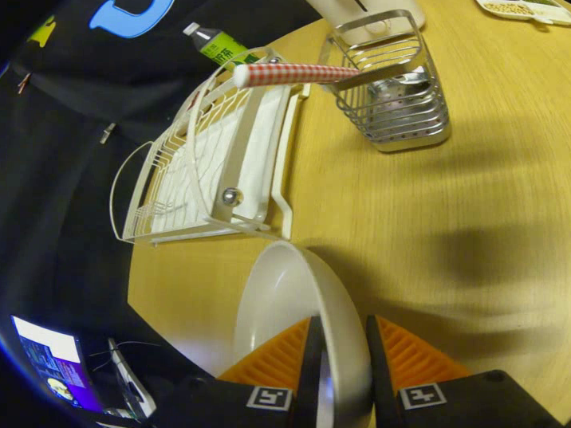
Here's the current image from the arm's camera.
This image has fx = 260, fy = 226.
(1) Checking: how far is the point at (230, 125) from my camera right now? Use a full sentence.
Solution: The distance from the camera to the point at (230, 125) is 42.9 cm.
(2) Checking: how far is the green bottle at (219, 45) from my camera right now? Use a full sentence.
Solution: The distance from the camera to the green bottle at (219, 45) is 36.3 cm.
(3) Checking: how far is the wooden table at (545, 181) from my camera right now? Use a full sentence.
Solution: The distance from the camera to the wooden table at (545, 181) is 10.3 cm.
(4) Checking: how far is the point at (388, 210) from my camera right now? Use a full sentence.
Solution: The distance from the camera to the point at (388, 210) is 18.4 cm.
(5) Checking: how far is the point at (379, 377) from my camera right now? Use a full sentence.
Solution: The distance from the camera to the point at (379, 377) is 7.6 cm.
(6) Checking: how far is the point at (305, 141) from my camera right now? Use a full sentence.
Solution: The distance from the camera to the point at (305, 141) is 28.9 cm.
